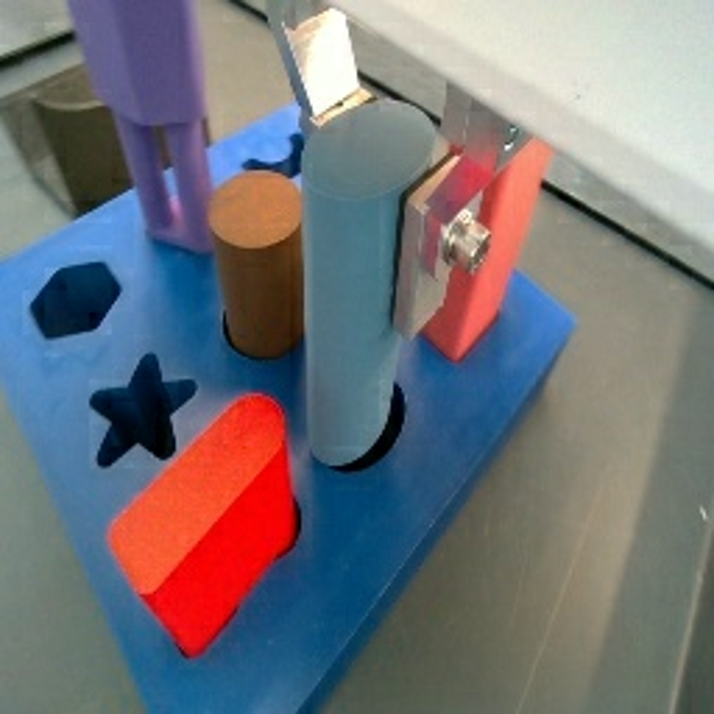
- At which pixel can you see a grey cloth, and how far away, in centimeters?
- Not found
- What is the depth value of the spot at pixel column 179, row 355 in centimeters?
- 20.7 cm
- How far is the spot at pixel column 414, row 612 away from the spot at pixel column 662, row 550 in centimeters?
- 13.4 cm
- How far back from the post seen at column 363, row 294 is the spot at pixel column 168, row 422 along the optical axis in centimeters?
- 9.7 cm
